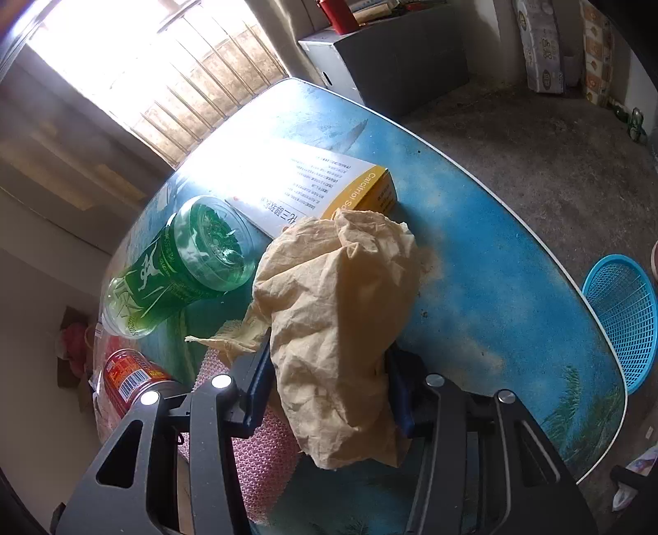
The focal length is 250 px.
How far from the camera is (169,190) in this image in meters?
0.350

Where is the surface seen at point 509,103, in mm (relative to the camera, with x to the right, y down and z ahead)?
(724, -670, 632)

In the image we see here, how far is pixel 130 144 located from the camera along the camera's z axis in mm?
624

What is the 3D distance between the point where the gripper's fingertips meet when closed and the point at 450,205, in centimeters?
10.6

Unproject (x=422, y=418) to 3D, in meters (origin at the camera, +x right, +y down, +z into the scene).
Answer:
(0.030, 0.046, 0.065)

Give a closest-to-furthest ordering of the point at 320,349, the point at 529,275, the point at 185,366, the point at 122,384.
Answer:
the point at 320,349
the point at 529,275
the point at 122,384
the point at 185,366

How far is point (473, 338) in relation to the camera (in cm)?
10.6

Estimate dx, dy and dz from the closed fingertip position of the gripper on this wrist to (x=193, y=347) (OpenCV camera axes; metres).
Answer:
(-0.114, 0.027, 0.057)

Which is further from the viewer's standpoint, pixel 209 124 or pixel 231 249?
pixel 209 124

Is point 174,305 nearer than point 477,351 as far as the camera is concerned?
No

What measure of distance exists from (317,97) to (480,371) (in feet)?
1.020

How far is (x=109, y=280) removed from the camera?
1.228ft

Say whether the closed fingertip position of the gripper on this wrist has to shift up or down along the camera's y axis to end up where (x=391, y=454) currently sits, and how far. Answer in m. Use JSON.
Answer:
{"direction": "down", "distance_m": 0.036}

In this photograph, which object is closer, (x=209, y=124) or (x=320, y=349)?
(x=320, y=349)

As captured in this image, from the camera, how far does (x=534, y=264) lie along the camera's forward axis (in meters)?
0.101

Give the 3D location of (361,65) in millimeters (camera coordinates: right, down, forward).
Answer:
(109, -657, 602)

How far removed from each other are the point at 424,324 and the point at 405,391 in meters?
0.052

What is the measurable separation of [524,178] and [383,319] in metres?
0.779

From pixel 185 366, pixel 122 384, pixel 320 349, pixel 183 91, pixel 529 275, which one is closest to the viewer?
pixel 320 349

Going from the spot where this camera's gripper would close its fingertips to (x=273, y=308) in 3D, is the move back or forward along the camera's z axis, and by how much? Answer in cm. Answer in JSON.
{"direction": "back", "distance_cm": 3.8}

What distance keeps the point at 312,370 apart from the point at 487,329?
0.088 metres

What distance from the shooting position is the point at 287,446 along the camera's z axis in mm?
99

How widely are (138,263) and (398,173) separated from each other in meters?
0.203

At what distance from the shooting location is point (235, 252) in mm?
167

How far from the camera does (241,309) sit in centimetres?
17.6

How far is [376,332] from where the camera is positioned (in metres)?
0.084

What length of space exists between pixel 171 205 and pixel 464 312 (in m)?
0.381
